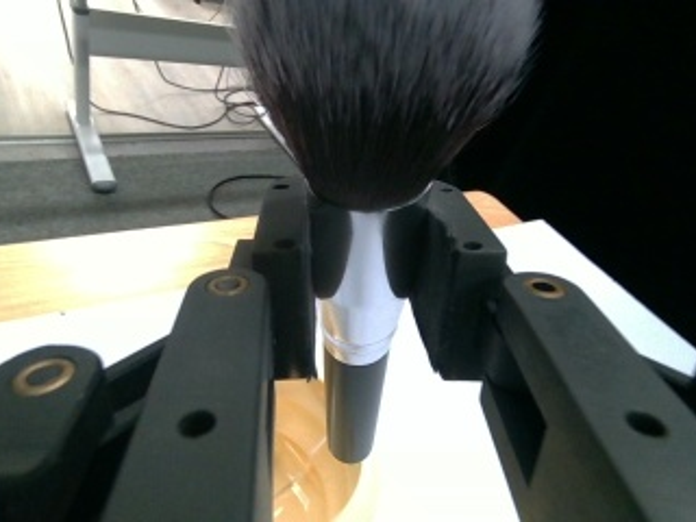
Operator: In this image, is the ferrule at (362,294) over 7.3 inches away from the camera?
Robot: no
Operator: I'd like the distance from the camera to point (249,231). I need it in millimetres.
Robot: 479 millimetres
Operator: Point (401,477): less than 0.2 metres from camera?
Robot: no
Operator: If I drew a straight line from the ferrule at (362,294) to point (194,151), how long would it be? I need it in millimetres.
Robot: 1729 millimetres
